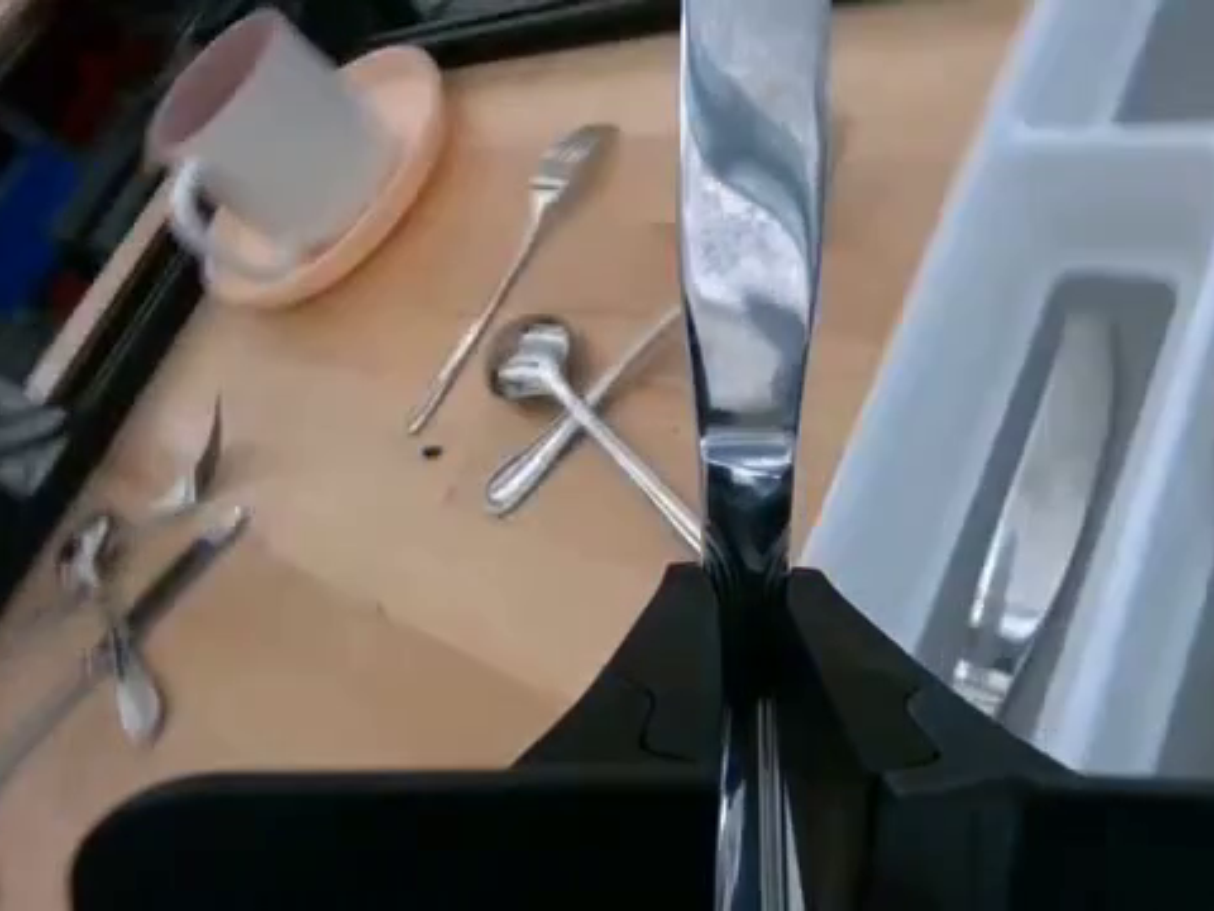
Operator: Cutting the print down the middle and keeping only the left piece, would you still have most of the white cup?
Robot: yes
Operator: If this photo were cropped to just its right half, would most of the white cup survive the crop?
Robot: no
